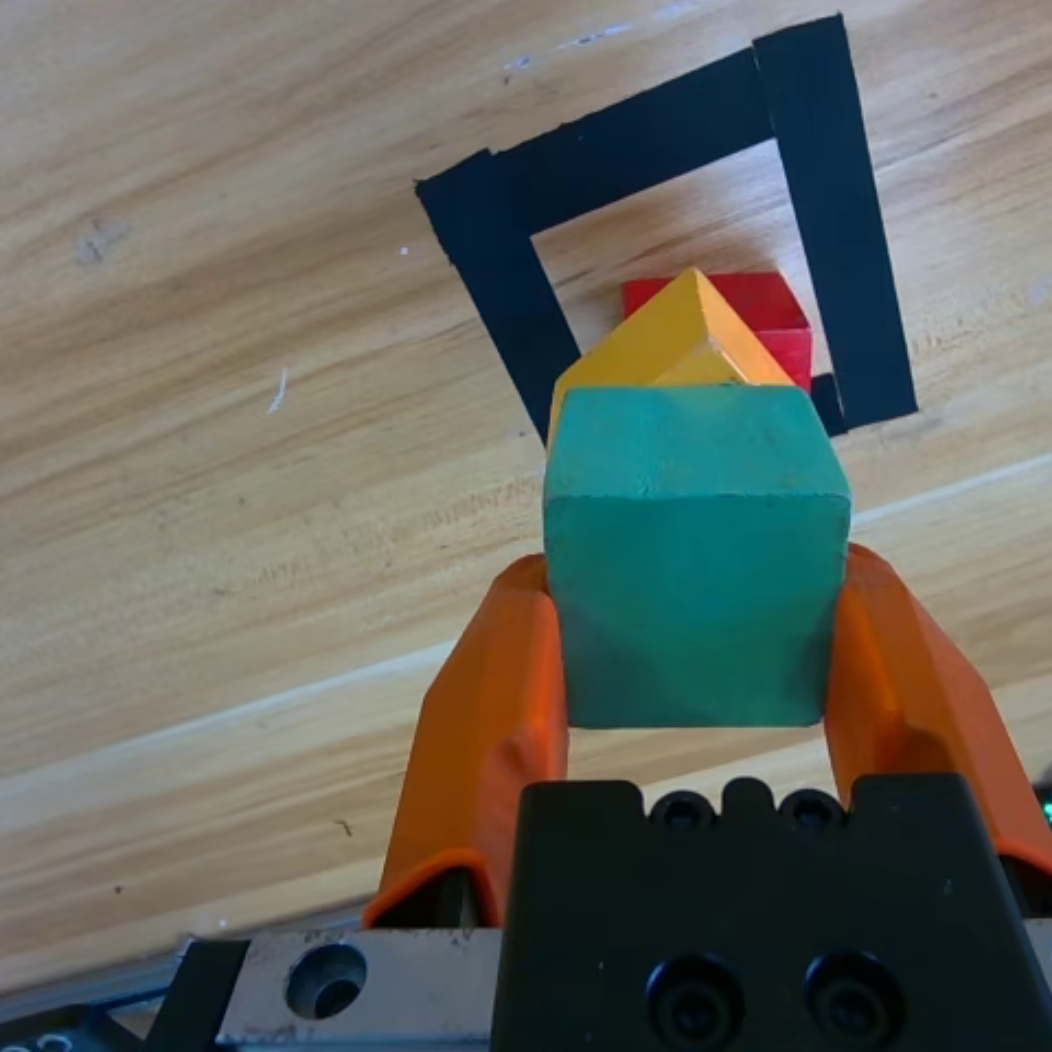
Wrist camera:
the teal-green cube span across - 0.040 m
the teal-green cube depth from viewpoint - 0.113 m
